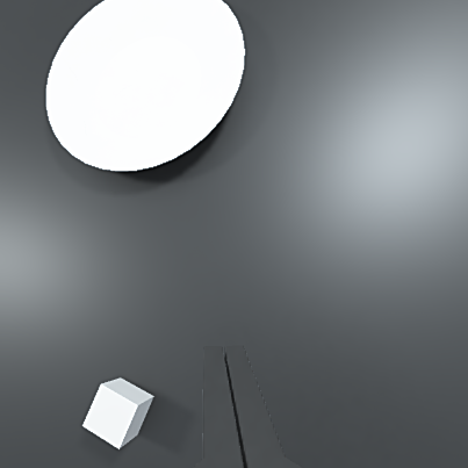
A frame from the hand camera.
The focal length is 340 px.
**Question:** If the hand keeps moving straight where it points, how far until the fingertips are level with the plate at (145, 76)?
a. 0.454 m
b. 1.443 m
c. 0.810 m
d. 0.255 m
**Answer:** d

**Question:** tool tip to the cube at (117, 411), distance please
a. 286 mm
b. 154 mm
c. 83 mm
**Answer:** b

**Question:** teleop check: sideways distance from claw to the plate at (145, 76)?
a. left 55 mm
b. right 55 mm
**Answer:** a

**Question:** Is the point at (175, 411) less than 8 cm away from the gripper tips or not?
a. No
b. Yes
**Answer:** a

